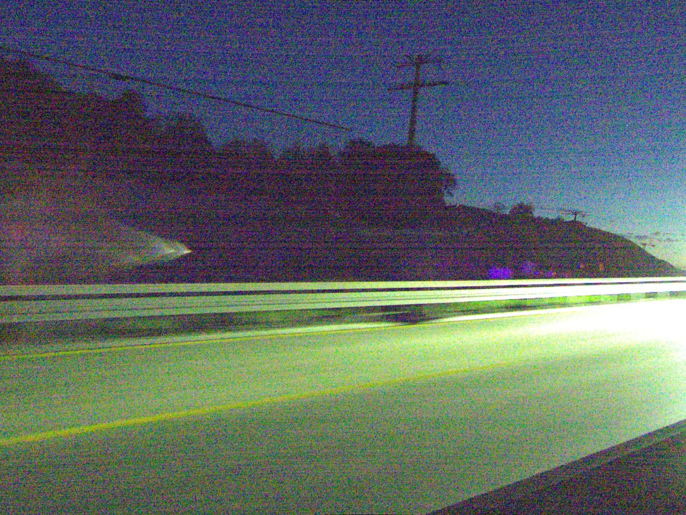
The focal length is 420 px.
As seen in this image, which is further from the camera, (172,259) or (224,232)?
(224,232)

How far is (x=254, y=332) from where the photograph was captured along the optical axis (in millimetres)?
7997

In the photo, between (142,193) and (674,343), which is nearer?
(674,343)

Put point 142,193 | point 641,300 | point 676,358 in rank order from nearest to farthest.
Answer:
point 676,358
point 641,300
point 142,193

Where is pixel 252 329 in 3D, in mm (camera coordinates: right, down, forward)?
(-1731, 1330, 8221)

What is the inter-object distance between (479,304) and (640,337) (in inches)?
185

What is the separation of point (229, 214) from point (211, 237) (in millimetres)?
14067

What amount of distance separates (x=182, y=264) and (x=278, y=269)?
12.6 metres

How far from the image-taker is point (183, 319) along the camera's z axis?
888cm

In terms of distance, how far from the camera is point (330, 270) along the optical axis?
216 ft

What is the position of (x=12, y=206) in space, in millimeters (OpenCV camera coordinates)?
(-38285, -5685, 51395)

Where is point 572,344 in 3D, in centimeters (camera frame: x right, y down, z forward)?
(416, 152, 741)

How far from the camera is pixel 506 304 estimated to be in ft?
42.1

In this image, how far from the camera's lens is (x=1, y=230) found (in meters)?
46.3

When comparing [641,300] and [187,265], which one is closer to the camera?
[641,300]

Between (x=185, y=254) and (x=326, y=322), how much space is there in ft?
164

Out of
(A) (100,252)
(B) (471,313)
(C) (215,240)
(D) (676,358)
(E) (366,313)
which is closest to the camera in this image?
(D) (676,358)

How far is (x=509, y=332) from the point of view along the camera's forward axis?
856 centimetres

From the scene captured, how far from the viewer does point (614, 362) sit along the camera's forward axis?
20.1 feet

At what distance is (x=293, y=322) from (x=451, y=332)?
331 centimetres

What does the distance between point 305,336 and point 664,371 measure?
5757mm

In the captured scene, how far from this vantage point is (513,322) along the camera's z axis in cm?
993

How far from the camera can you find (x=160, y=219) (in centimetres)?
6208
